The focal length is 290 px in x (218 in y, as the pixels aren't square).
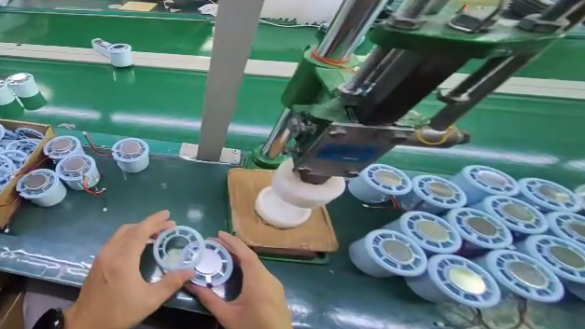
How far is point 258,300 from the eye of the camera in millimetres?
327

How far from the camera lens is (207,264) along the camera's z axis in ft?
1.139

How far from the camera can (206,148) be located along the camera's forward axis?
0.442 meters

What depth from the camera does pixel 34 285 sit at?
0.512 m

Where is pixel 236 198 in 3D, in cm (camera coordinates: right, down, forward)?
(-7.3, 6.2, 42.5)

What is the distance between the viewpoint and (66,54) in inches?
22.17

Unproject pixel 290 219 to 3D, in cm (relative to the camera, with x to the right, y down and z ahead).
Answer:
(-0.7, 8.7, 41.6)

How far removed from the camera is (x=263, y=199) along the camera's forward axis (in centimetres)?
40.8

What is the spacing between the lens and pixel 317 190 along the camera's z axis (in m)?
0.336

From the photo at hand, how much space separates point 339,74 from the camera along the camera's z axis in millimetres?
289

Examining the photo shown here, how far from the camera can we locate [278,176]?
0.335 metres
